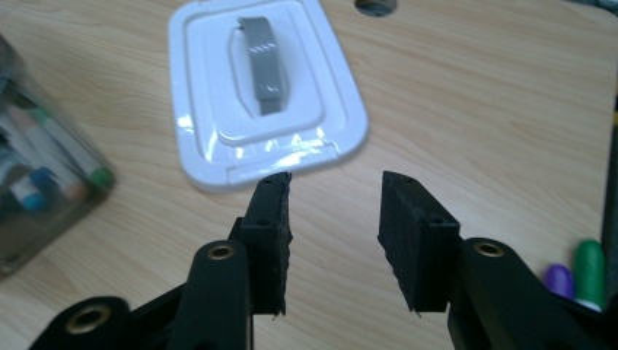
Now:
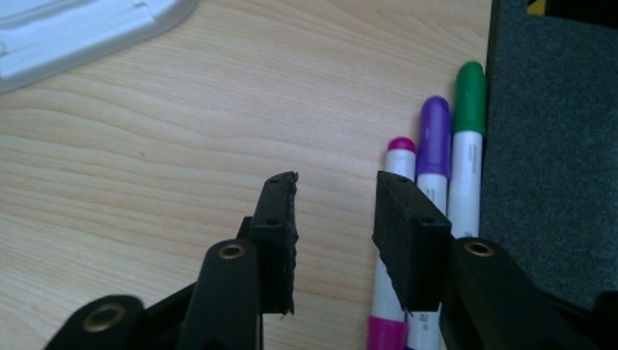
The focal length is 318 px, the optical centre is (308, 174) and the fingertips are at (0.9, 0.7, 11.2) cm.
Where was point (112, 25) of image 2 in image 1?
[307, 156]
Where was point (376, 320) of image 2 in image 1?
out of view
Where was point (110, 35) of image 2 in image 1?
[305, 164]
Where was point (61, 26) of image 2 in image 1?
[271, 151]
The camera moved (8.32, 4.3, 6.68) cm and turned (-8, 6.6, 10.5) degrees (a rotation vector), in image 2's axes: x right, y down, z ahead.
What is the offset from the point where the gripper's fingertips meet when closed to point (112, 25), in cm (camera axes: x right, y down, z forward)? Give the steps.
Same point in image 1: (307, 156)
Lens distortion: small
Corrected for the turn = (307, 156) rotated by (8, -6.6, -10.5) degrees = (262, 115)
Parallax in x = 262 - 112 = 150 px
Pixels from centre = 262 - 308 = -46 px
Depth = (focal length * move right - pixels from centre * move ahead) / parallax = (318 * 8.32 - (-46) * 6.68) / 150 = (2645.76 - (-307.28)) / 150 = 2953.04 / 150 = 19.7 cm
Right of the camera ~ -12.3 cm
Down from the camera ~ -9.4 cm
Offset = (right, down, depth) - fingertips = (-12.3, -9.4, 19.7) - (0.9, 0.7, 11.2) = (-13.2, -10.1, 8.5) cm
Would the fingertips close on that exact spot? no
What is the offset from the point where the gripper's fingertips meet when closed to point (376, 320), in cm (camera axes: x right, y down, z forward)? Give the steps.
Same point in image 1: out of view, so can't triangulate
Depth ~ 14.2 cm
Right of the camera = (x - centre x) * depth / focal length = (376 - 308) * 14.2 / 318 = 3.0 cm
Down from the camera = (y - centre y) * depth / focal length = (320 - 174) * 14.2 / 318 = 6.5 cm
Offset = (right, down, depth) - fingertips = (3.0, 6.5, 14.2) - (0.9, 0.7, 11.2) = (2.1, 5.8, 3.0) cm
Would the fingertips close on that exact spot? no
